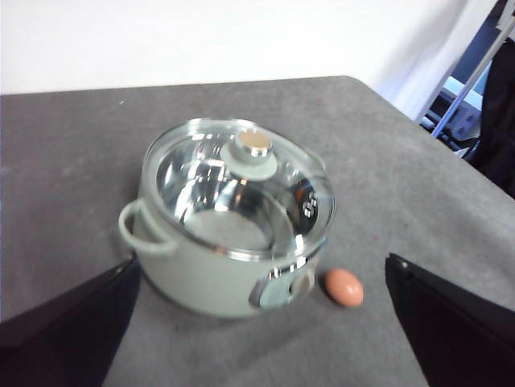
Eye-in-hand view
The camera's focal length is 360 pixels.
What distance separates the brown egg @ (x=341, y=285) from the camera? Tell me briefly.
Estimated at 20.0 in.
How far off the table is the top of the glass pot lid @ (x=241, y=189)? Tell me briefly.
Its top is 7.7 in up.
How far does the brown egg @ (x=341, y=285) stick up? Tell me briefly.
I'd say 1.4 in.
